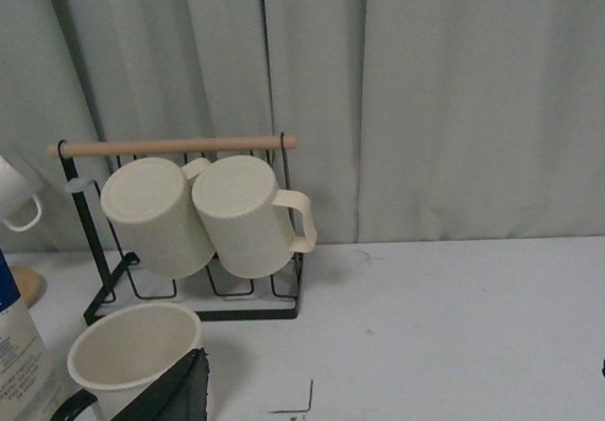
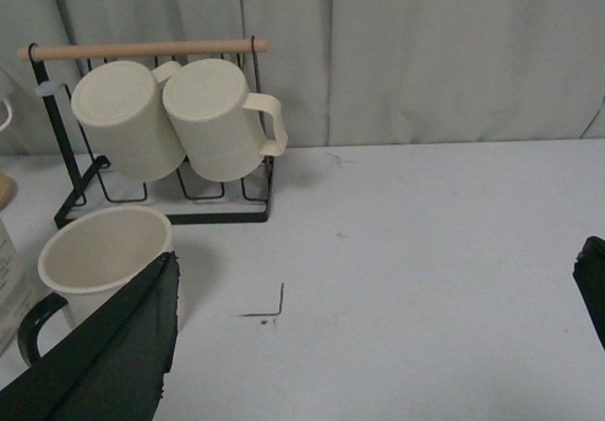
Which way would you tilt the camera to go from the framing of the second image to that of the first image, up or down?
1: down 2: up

2

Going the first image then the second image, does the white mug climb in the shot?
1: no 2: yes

2

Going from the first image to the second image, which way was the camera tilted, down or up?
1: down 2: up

1

